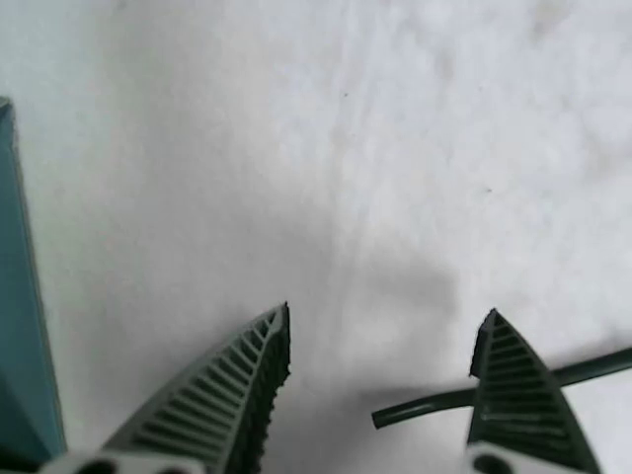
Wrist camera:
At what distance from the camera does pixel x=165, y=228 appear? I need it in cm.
Roughly 15.4 cm
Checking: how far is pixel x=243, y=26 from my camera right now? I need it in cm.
Roughly 14.1 cm
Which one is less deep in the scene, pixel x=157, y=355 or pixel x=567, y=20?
Pixel x=567, y=20
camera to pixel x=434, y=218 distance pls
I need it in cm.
Roughly 13.2 cm
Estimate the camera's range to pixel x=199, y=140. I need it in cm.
Roughly 14.8 cm
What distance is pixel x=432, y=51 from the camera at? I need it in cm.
Roughly 12.9 cm
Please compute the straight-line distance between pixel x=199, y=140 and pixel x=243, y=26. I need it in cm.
Roughly 3.8 cm
